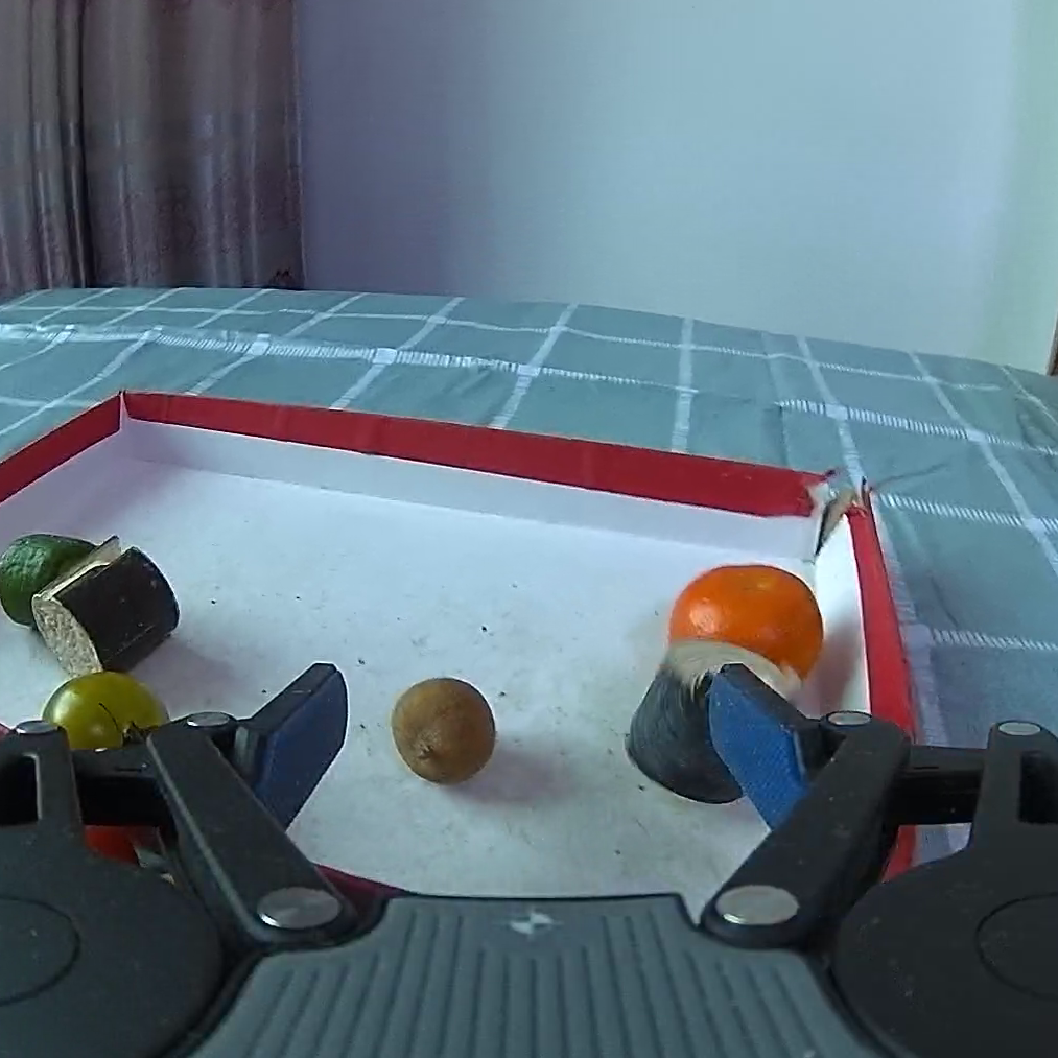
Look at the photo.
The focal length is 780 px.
the small brown fruit at <442, 728> broader than 0.06 m
True or false?
False
depth check: the red-rimmed tray vs the small brown fruit at <442, 728>, which is farther
Answer in a sentence.
The red-rimmed tray is farther.
What's farther from the viewpoint: the yellow-green tomato or the green fruit at <32, 569>? Answer in a sentence.
The green fruit sits farther back.
The orange is how far from the camera? Tell me briefly.
Looks like 0.203 m.
how far away is the dark cut cylinder at <675, 736> from the green fruit at <32, 569>
Tell me briefly.
Best guess: 0.199 m.
